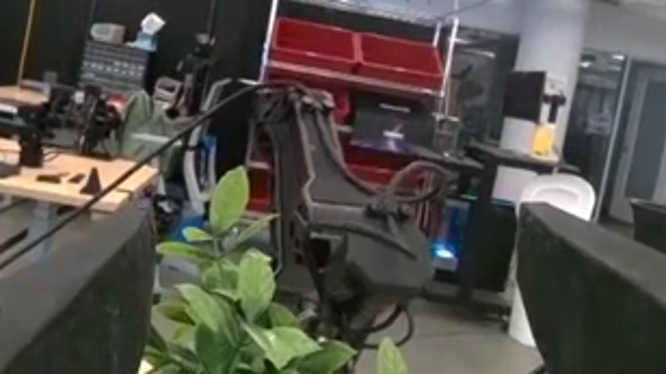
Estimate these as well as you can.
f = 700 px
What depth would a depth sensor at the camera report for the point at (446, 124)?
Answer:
Somewhere near 4.69 metres.
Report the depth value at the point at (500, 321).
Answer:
It's 4.29 metres away.
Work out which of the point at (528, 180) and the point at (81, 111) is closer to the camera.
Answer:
That would be the point at (81, 111).
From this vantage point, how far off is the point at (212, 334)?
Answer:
That's 0.23 metres.
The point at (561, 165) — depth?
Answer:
The depth is 4.29 metres.
